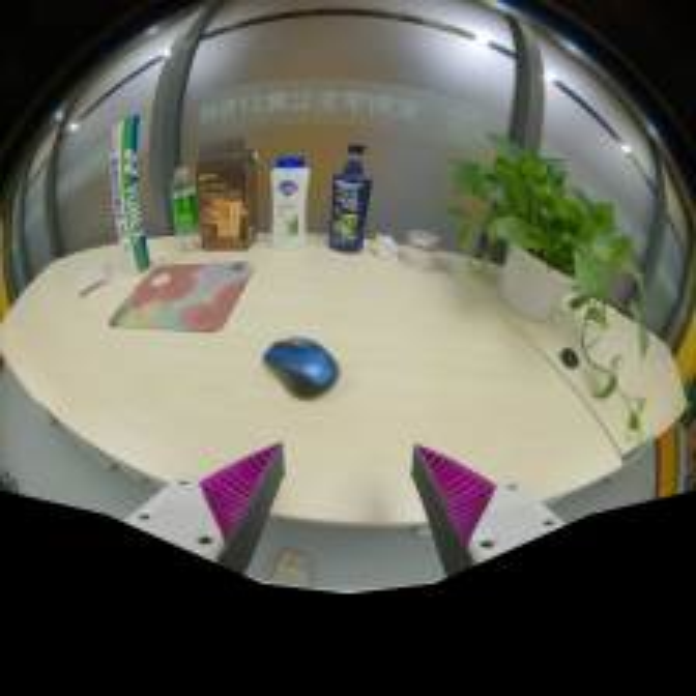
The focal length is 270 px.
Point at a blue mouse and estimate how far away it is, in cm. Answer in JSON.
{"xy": [302, 368], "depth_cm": 28.0}
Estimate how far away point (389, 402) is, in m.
0.30
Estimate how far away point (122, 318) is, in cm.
34.8
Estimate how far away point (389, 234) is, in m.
0.72
